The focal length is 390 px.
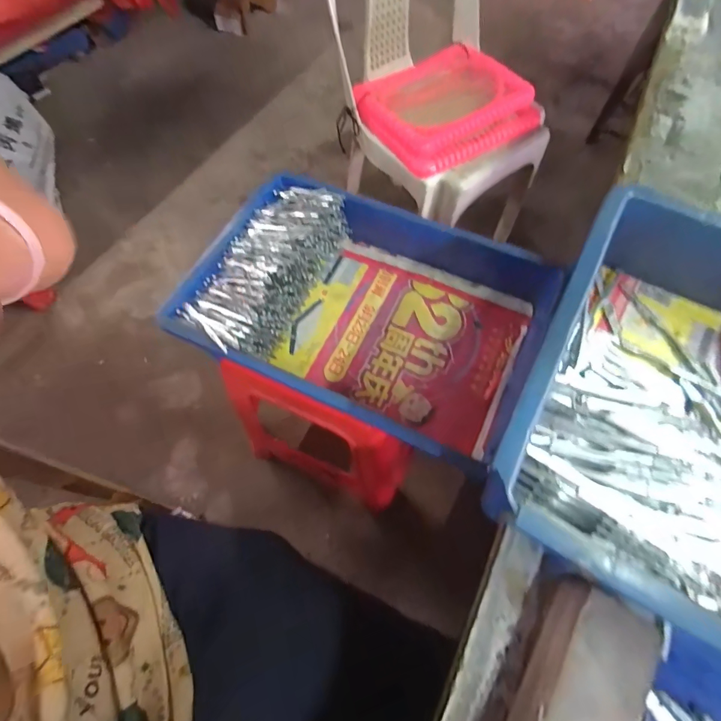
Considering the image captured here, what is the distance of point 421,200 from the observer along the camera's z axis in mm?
776

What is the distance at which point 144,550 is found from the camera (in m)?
0.342

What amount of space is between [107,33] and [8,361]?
1590mm

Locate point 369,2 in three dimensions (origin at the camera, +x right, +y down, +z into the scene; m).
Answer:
(0.019, -0.741, 0.802)

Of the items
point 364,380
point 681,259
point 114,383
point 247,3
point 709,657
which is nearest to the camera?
point 709,657

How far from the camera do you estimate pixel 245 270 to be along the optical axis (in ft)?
1.558

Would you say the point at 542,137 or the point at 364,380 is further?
the point at 542,137

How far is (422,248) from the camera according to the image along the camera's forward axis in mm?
566

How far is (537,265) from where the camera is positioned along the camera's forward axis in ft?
1.645

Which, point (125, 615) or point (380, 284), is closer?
point (125, 615)

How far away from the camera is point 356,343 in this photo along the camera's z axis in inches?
20.63

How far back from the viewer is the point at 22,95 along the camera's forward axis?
122.7 cm

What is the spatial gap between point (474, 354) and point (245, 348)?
290 millimetres

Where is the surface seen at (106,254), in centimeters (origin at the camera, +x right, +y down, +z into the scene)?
(-78.7, -32.8, 120.3)

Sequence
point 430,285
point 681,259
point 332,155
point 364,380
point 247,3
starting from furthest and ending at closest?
point 247,3 → point 332,155 → point 430,285 → point 364,380 → point 681,259

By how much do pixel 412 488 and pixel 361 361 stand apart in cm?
54.4

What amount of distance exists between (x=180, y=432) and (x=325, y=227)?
695mm

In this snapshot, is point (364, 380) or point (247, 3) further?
point (247, 3)

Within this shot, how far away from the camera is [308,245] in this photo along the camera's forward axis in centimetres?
50.1

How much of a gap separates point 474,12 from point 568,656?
1.137 m

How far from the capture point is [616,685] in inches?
8.29

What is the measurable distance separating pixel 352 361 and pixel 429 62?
794 millimetres

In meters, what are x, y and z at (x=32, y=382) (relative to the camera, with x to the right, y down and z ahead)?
(-0.895, 0.060, 1.058)
